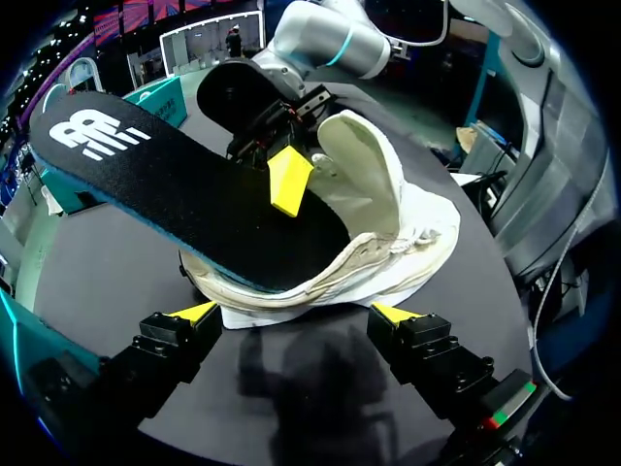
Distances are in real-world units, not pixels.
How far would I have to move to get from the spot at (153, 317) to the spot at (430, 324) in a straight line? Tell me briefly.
Just about 109 mm.
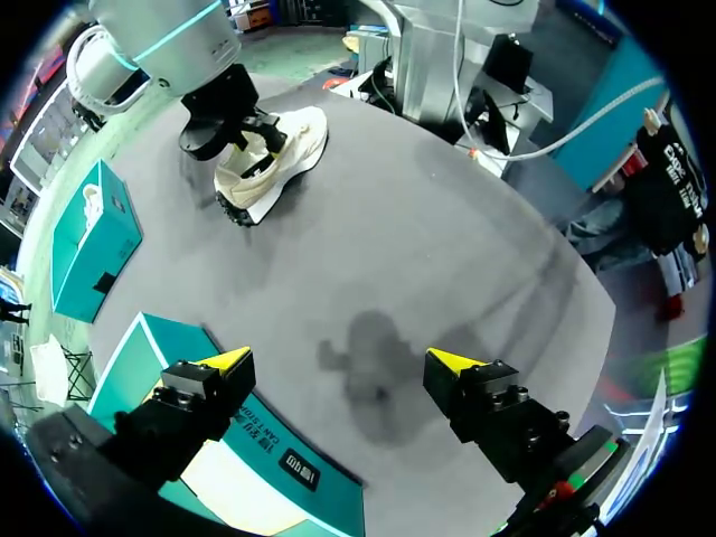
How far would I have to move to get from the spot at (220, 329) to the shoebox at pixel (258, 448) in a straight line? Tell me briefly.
Just about 203 mm.
